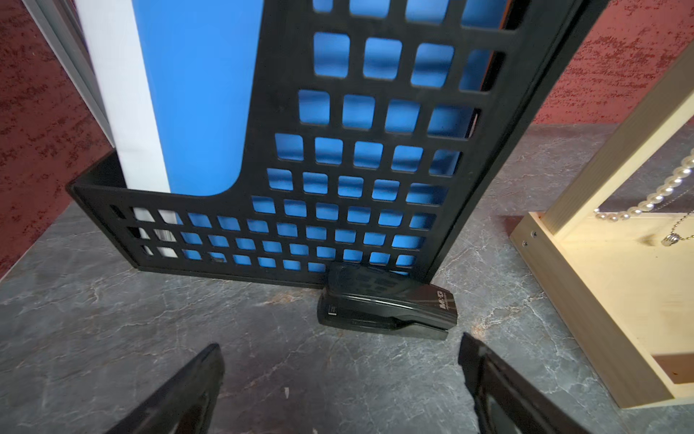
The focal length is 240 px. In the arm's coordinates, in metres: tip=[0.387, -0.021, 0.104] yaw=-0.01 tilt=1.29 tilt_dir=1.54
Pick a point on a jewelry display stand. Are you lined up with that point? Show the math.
Jewelry display stand: pixel (615, 281)
Going straight down, the gripper lands at: (334, 410)
Offset right in the image ≈ 0.274 m
Offset up in the image ≈ 0.098 m
Image right, in the arm's axes = (cos(yaw), sin(yaw)) = (cos(-0.01), sin(-0.01)) = (1.000, -0.010)
Image up, in the arm's axes = (-sin(yaw), cos(yaw)) = (0.010, 1.000)
Move = offset right × image right + offset up × image up = 0.274 × (1.000, -0.010) + 0.098 × (0.010, 1.000) = (0.275, 0.095) m
Goal = tip + move = (0.387, -0.021) + (0.275, 0.095) = (0.662, 0.074) m
Distance to move = √(0.275² + 0.095²) = 0.291 m
Lined up (within 0.02 m)? 0.291 ≥ 0.02, so no
